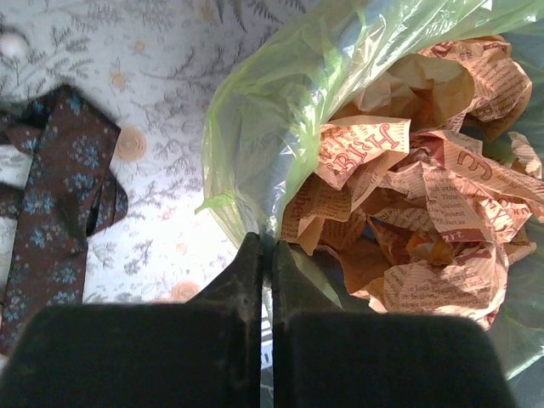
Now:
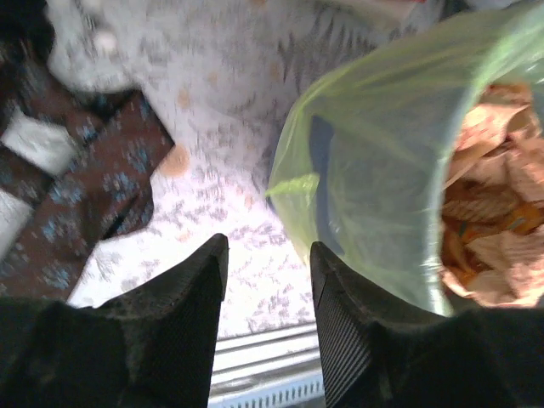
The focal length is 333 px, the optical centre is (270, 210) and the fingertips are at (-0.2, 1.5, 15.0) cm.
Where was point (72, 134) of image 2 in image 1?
[20, 149]
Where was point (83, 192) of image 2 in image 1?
[53, 198]
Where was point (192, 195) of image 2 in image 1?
[160, 172]
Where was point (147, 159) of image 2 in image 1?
[97, 153]
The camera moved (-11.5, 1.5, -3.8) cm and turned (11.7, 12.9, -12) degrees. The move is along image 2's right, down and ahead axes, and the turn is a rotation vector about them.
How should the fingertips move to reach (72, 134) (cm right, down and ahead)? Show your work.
In image 1: (20, 149)
Lens distortion: small
With the camera's turn undone = (20, 149) rotated by (-11.7, -12.9, 12) degrees = (-94, 143)
Shift in x = -94 - 72 = -166 px
Pixels from centre = -94 - 270 = -364 px
Depth = (focal length · move right - pixels from centre · move ahead) / shift = (333 · (-11.5) - (-364) · (-3.8)) / (-166) = (-3829.5 - 1383.2) / (-166) = -5212.7 / (-166) = 31.4 cm
Right of the camera ≈ -19.0 cm
Down from the camera ≈ -7.2 cm
From the fingertips = (right, down, depth) - fingertips = (-19.0, -7.2, 31.4) - (-0.2, 1.5, 15.0) = (-18.8, -8.7, 16.4) cm
Would closing now pinch that exact spot? no
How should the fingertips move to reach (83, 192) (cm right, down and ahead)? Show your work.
In image 1: (53, 198)
Lens distortion: small
With the camera's turn undone = (53, 198) rotated by (-11.7, -12.9, 12) degrees = (-72, 207)
Shift in x = -72 - 83 = -155 px
Pixels from centre = -72 - 270 = -342 px
Depth = (focal length · move right - pixels from centre · move ahead) / shift = (333 · (-11.5) - (-342) · (-3.8)) / (-155) = (-3829.5 - 1299.6) / (-155) = -5129.1 / (-155) = 33.1 cm
Right of the camera ≈ -18.8 cm
Down from the camera ≈ -1.8 cm
From the fingertips = (right, down, depth) - fingertips = (-18.8, -1.8, 33.1) - (-0.2, 1.5, 15.0) = (-18.6, -3.3, 18.1) cm
Would closing now pinch that exact spot? no
